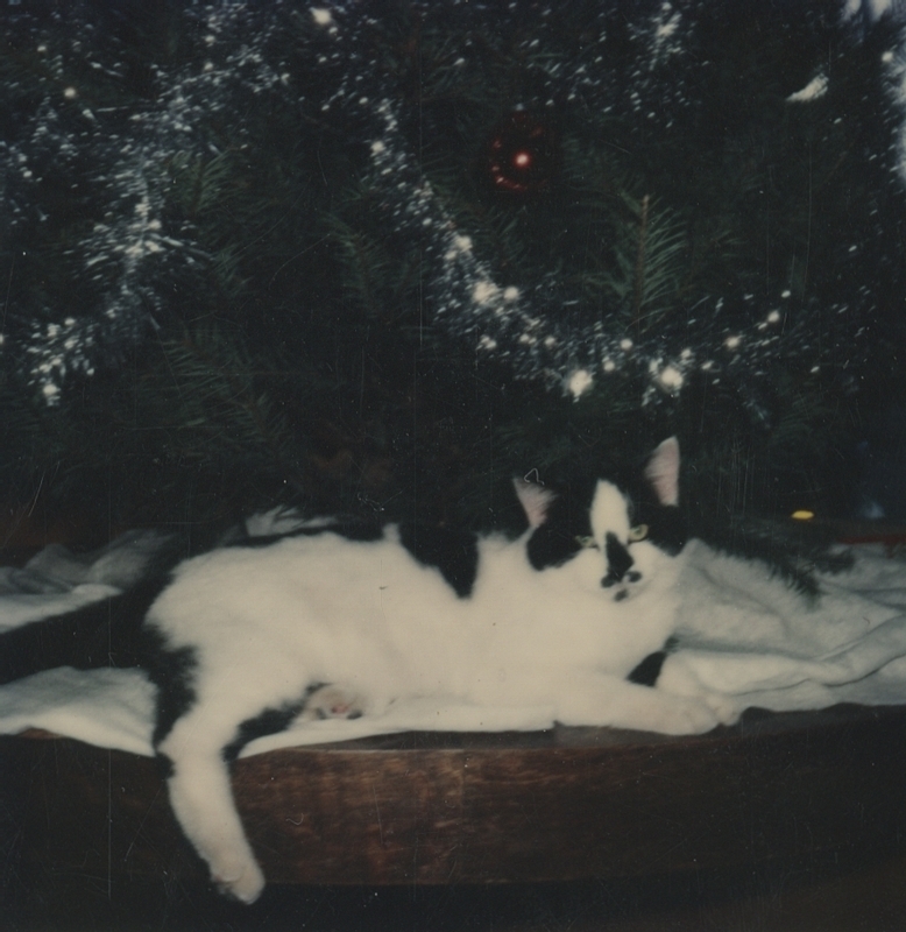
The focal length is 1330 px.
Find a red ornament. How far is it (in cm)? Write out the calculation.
Pixel: (522, 155)
Opposite edges: (509, 193), (535, 115)
Size in the image = √((535 − 509)² + (193 − 115)²) = 82 px
True size ≈ 6.0 cm
Distance from the camera = focal length × true size ÷ size in the image = 1330 × 6.0 ÷ 82 = 97.3 cm
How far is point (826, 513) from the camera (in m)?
1.11
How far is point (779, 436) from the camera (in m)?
1.03
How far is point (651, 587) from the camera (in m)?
1.08
